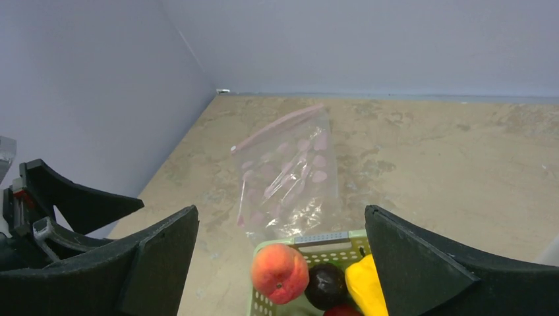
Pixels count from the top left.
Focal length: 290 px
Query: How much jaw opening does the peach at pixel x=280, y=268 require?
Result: 7.7 cm
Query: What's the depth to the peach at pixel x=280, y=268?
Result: 36.6 cm
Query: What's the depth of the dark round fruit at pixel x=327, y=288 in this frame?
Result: 38.8 cm
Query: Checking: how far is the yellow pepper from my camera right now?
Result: 37.2 cm
